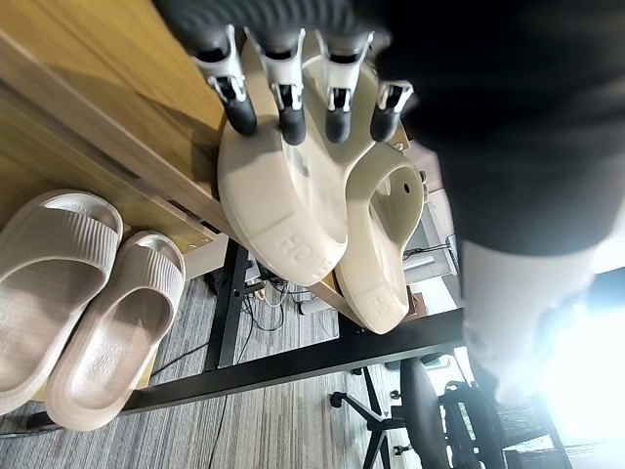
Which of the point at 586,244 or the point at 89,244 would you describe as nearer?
the point at 586,244

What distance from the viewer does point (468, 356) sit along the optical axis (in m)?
0.102

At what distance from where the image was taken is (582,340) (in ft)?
0.745

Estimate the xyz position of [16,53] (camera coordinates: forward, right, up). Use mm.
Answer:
(77, -79, 52)

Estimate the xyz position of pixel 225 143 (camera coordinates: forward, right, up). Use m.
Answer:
(0.127, -0.039, 0.045)

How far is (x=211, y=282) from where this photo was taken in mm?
871

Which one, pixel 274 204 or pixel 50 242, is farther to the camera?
pixel 50 242

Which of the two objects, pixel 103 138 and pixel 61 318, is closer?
pixel 103 138

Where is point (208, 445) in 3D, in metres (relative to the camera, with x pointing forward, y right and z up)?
(0.827, -0.301, -0.531)

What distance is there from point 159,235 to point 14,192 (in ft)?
0.493

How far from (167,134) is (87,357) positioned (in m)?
0.315

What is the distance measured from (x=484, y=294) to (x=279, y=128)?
0.099 meters

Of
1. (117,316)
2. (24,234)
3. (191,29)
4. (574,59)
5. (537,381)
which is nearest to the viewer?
(574,59)

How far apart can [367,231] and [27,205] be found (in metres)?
0.345

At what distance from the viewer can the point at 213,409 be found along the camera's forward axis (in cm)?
86.1

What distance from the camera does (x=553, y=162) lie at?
5.4cm

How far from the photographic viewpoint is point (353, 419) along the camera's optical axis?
1452mm

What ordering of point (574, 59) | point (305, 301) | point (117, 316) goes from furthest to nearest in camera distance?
1. point (305, 301)
2. point (117, 316)
3. point (574, 59)

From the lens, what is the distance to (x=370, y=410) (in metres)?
1.429

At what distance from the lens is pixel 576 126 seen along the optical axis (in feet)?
0.161

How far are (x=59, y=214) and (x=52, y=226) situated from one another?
19 mm

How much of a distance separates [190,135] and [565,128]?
122 mm

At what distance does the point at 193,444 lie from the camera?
79.8 centimetres
